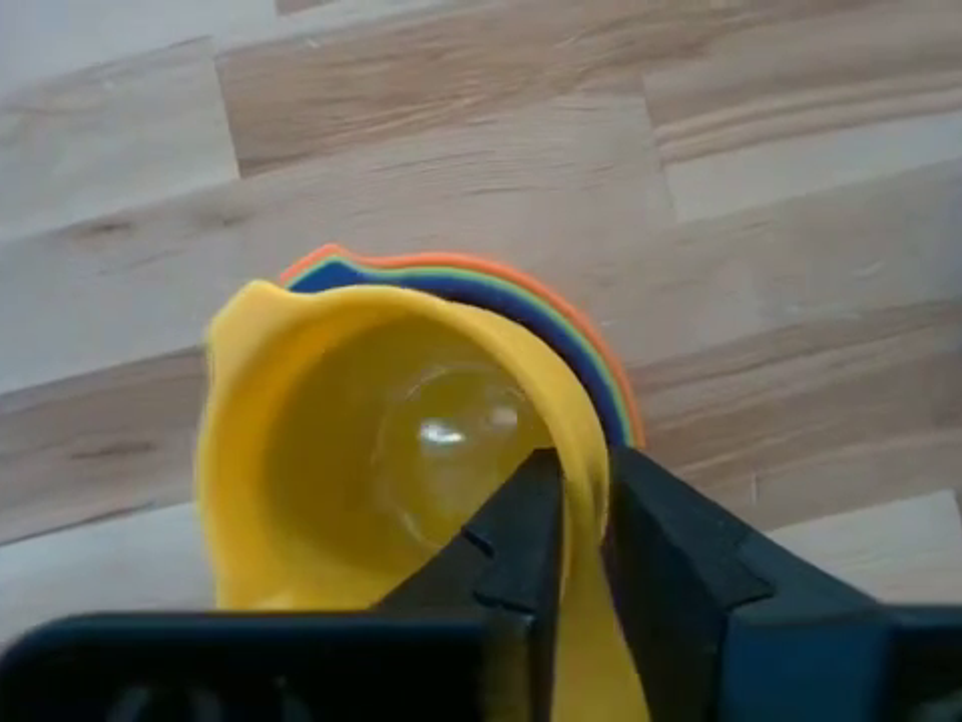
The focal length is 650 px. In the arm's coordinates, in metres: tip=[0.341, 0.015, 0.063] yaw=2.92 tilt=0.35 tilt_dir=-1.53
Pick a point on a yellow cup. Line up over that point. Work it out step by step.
Yellow cup: pixel (389, 394)
Where the gripper would land: (593, 423)
Offset right in the image: about -0.041 m
Offset up in the image: about 0.011 m
Image right, in the arm's axes = (cos(yaw), sin(yaw)) = (cos(2.92), sin(2.92)) = (-0.976, 0.220)
Image up, in the arm's axes = (-sin(yaw), cos(yaw)) = (-0.220, -0.976)
Move = offset right * image right + offset up * image up = -0.041 * (-0.976, 0.220) + 0.011 * (-0.220, -0.976) = (0.038, -0.020) m
Goal = tip + move = (0.341, 0.015) + (0.038, -0.020) = (0.379, -0.005) m
Distance to move = sqrt(0.038^2 + (-0.020)^2) = 0.043 m
Lined up before moving (within 0.02 m)? 0.043 >= 0.02, so no
